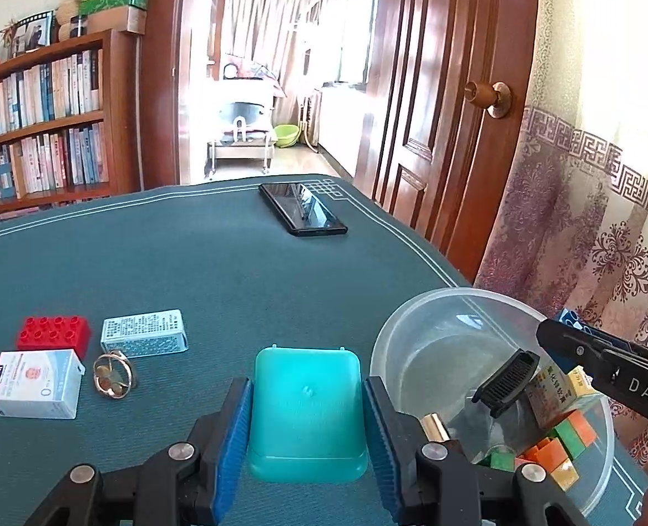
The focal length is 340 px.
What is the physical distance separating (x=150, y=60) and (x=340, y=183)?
0.883m

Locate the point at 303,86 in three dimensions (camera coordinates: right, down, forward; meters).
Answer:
(-0.239, -2.383, 4.154)

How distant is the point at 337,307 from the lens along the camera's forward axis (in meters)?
0.310

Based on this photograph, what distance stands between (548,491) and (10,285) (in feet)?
1.486

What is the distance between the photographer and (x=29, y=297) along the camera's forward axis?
9.96 inches

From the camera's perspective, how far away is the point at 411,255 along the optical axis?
41.5 centimetres

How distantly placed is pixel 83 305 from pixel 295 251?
0.764 feet

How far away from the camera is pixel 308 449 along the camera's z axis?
9.5 cm

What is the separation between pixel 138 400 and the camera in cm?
19.6

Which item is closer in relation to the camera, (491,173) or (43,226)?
(43,226)

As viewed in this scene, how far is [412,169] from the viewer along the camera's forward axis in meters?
0.905

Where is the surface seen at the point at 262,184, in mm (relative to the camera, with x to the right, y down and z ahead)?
(-95, -125, 522)

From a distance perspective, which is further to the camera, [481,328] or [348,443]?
[481,328]

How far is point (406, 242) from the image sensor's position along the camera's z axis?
44.2 centimetres

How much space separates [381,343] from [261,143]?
3.093 meters

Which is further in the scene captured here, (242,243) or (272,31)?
(272,31)

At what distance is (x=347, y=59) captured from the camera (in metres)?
3.383
